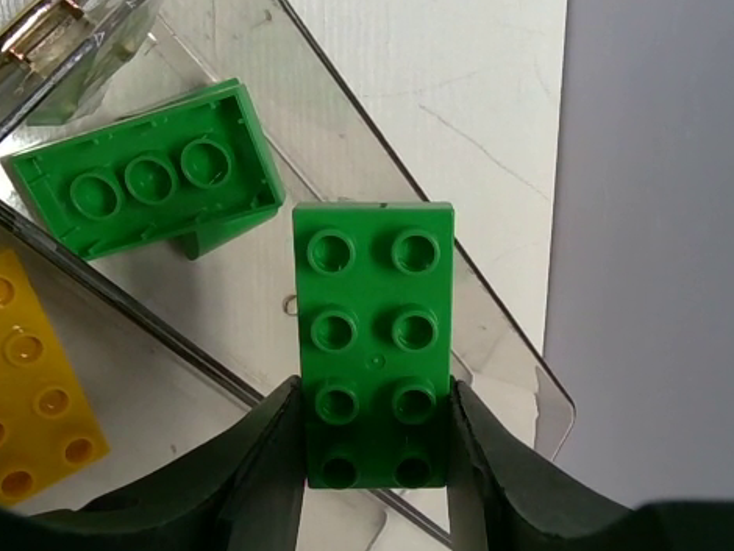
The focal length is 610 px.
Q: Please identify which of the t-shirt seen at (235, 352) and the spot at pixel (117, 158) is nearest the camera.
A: no t-shirt in view
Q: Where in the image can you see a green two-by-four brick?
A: (374, 320)
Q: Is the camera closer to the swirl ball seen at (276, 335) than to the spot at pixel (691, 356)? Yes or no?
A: not in view
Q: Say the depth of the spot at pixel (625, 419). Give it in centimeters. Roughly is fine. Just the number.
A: 31
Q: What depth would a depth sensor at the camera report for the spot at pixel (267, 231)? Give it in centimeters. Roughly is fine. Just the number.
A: 22
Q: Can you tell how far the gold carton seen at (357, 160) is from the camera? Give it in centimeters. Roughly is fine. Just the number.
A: gold carton not found
